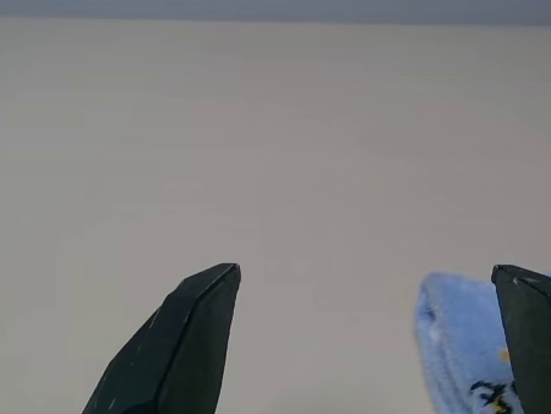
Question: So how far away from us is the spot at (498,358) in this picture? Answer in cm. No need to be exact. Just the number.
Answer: 17

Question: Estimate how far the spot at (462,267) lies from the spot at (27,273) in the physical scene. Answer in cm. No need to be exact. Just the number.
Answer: 26

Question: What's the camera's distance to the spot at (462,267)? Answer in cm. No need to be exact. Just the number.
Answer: 28

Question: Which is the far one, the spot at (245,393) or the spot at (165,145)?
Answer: spot at (165,145)

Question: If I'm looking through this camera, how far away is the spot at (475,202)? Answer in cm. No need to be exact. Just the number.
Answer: 35

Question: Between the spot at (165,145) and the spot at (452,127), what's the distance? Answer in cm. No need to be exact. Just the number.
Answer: 28

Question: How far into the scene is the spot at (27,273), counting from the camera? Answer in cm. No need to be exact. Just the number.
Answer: 29

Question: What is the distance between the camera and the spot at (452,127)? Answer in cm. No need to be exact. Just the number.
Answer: 48

